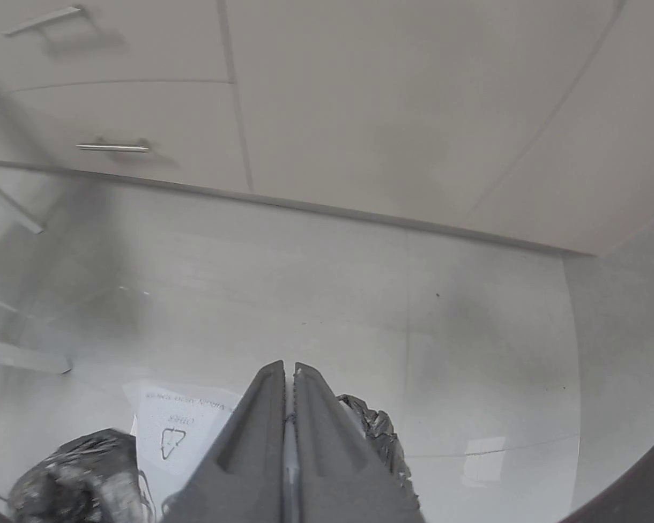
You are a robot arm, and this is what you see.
> The point at [98, 286] is how far from the camera, in cm? Format: JSON
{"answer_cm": 46.6}
> Give me the range from the camera to the point at [210, 259]. Report lengths in cm. Format: JSON
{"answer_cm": 53.0}
> In three-dimensional space, how far apart are the point at [210, 259] and the point at [84, 427], in cm? Format: JSON
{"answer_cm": 42.2}
